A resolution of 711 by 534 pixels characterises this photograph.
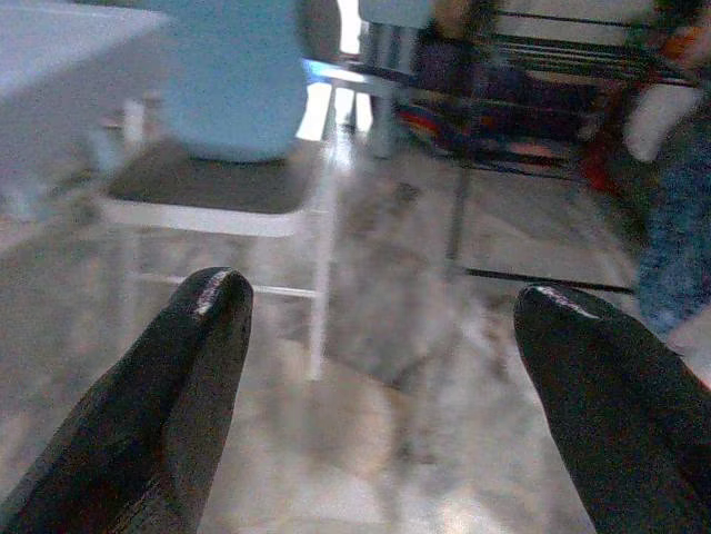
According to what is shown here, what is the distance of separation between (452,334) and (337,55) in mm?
661

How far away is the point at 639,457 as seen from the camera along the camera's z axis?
6.3 centimetres

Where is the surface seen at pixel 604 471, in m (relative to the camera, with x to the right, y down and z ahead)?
(0.040, 0.033, 0.071)

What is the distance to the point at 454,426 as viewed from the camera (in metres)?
0.885

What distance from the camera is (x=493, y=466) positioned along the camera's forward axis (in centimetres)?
83.2

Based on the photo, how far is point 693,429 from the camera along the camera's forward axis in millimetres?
57

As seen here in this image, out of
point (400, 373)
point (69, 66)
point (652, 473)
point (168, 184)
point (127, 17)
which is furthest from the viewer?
point (400, 373)

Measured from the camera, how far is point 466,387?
37.61 inches

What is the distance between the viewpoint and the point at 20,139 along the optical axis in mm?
249

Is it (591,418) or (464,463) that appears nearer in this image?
(591,418)

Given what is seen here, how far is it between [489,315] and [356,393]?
1.357 ft

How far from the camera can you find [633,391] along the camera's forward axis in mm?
64

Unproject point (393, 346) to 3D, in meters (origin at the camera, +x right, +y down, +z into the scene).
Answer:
(0.084, 0.183, 1.026)

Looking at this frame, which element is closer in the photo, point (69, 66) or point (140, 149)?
point (69, 66)

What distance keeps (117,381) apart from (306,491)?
0.813m

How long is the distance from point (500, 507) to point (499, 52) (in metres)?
0.987

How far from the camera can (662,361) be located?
0.218 feet

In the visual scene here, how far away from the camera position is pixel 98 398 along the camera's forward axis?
0.199ft

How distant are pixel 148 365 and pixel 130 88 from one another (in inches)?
13.47

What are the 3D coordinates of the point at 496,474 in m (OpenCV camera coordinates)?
(0.257, 0.383, 0.822)

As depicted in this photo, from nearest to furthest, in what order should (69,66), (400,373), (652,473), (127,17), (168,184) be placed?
1. (652,473)
2. (69,66)
3. (127,17)
4. (168,184)
5. (400,373)

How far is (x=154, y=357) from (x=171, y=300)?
19 mm

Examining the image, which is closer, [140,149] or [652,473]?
[652,473]
